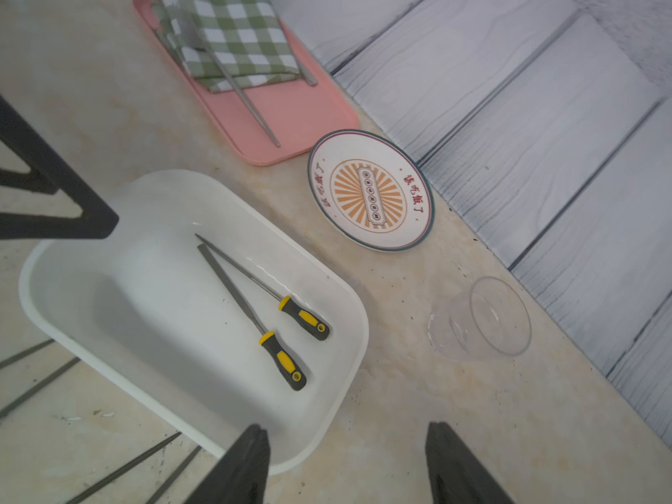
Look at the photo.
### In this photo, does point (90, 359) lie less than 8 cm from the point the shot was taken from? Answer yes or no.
No.

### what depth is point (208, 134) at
Somewhere near 37.1 cm.

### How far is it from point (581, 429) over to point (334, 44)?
Straight line: 66.6 cm.

